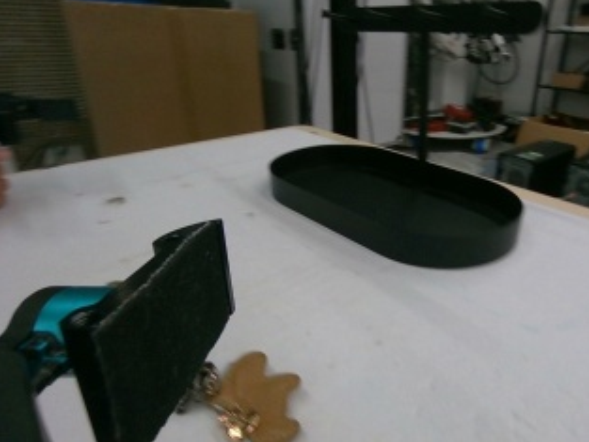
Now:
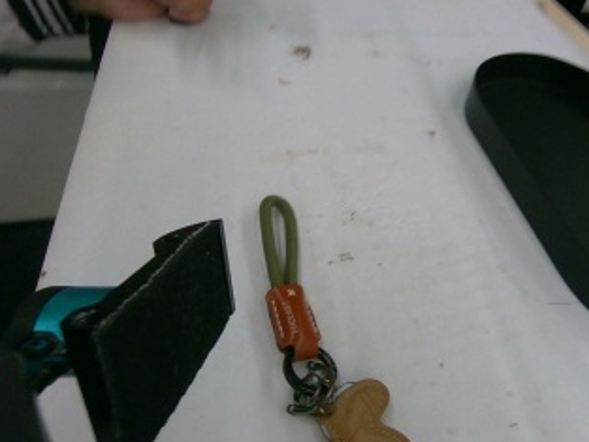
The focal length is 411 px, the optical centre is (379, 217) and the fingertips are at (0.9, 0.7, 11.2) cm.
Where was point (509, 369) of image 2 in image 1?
[362, 315]
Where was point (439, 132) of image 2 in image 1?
[256, 212]
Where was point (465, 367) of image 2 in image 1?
[328, 327]
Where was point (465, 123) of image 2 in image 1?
[276, 201]
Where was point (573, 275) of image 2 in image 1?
[390, 249]
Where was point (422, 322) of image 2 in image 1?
[282, 315]
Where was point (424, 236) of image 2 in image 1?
[265, 269]
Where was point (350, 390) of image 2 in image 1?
[232, 367]
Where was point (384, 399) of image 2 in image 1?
[263, 360]
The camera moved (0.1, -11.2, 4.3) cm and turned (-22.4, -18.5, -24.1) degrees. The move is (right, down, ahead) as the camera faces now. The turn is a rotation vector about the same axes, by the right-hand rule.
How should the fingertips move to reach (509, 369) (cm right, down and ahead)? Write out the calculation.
Same point in image 1: (362, 315)
Lens distortion: small
Without the rotation = (362, 315) rotated by (22.4, 18.5, 24.1) degrees = (489, 169)
Disparity in y = 169 - 369 = -200 px
Pixels from centre = 169 - 217 = -48 px
Depth = (focal length × move down - pixels from centre × move ahead) / disparity = (411 × (-11.2) - (-48) × 4.3) / (-200) = (-4603.2 - (-206.4)) / (-200) = -4396.8 / (-200) = 22.0 cm
Right of the camera = (x - centre x) × depth / focal length = (509 - 379) × 22.0 / 411 = 7.0 cm
Down from the camera = (y - centre y) × depth / focal length = (369 - 217) × 22.0 / 411 = 8.1 cm
From the fingertips = (right, down, depth) - fingertips = (7.0, 8.1, 22.0) - (0.9, 0.7, 11.2) = (6.1, 7.4, 10.8) cm
Between the fingers? no
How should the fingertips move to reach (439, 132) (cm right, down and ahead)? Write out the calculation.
Same point in image 1: (256, 212)
Lens distortion: small
Without the rotation = (256, 212) rotated by (22.4, 18.5, 24.1) degrees = (434, 23)
Disparity in y = 23 - 132 = -109 px
Pixels from centre = 23 - 217 = -194 px
Depth = (focal length × move down - pixels from centre × move ahead) / disparity = (411 × (-11.2) - (-194) × 4.3) / (-109) = (-4603.2 - (-834.2)) / (-109) = -3769 / (-109) = 34.6 cm
Right of the camera = (x - centre x) × depth / focal length = (439 - 379) × 34.6 / 411 = 5.1 cm
Down from the camera = (y - centre y) × depth / focal length = (132 - 217) × 34.6 / 411 = -7.2 cm
From the fingertips = (right, down, depth) - fingertips = (5.1, -7.2, 34.6) - (0.9, 0.7, 11.2) = (4.2, -7.9, 23.4) cm
Between the fingers? no
